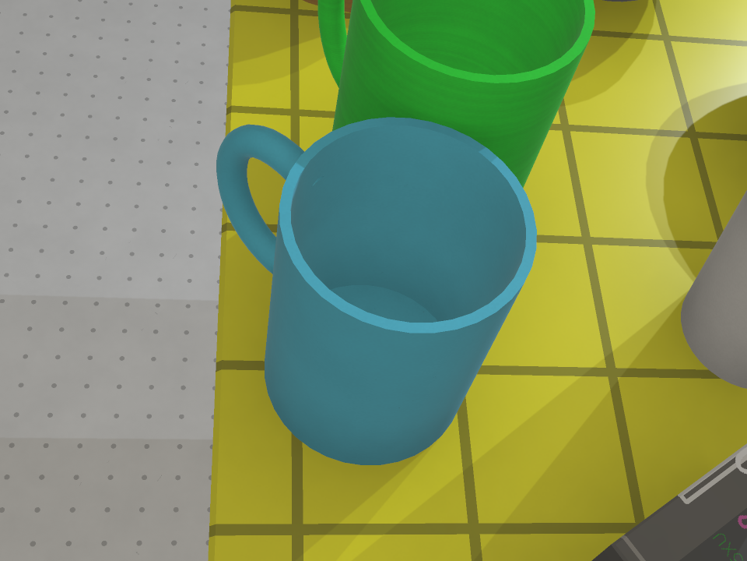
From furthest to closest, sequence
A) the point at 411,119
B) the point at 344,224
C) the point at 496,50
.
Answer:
the point at 496,50 → the point at 344,224 → the point at 411,119

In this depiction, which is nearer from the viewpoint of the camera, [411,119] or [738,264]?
[411,119]

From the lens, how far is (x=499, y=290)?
290mm

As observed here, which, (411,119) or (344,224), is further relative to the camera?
(344,224)

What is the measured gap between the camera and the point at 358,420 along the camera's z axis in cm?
29.3

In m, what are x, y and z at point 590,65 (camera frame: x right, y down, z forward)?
(0.097, -0.096, 0.435)

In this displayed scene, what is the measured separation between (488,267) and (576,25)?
0.254 ft

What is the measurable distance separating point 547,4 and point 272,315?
132 millimetres

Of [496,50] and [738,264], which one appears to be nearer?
[738,264]

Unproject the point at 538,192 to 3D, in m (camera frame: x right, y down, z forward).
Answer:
(0.066, -0.036, 0.393)

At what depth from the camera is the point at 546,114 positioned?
292 mm

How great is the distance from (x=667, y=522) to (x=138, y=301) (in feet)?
3.238

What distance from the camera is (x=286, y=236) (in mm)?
254

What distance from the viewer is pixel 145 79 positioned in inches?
54.43

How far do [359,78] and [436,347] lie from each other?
9.0 cm

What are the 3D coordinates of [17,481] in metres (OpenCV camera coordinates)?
(-0.388, 0.219, 1.064)

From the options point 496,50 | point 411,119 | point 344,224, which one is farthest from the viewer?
point 496,50

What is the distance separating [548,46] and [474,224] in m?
0.067

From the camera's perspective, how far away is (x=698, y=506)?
290mm

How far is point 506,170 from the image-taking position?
0.905 ft

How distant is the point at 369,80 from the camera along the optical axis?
28.8 centimetres

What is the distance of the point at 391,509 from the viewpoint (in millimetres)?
316

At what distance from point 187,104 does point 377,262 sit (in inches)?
42.80
